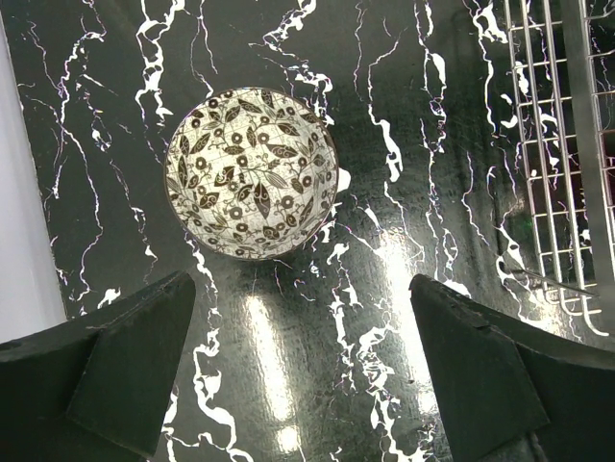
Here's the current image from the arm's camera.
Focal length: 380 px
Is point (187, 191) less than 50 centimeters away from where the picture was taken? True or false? True.
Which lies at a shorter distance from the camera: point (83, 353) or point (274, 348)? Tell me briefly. Looking at point (83, 353) and point (274, 348), what sits nearer the lens is point (83, 353).
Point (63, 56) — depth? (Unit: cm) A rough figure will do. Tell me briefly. From the lens, point (63, 56) is about 30 centimeters away.
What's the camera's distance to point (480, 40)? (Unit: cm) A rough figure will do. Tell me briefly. The distance from the camera to point (480, 40) is 32 centimeters.
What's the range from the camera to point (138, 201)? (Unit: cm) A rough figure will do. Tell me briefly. The distance from the camera to point (138, 201) is 30 centimeters.
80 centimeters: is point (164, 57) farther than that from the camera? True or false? False.
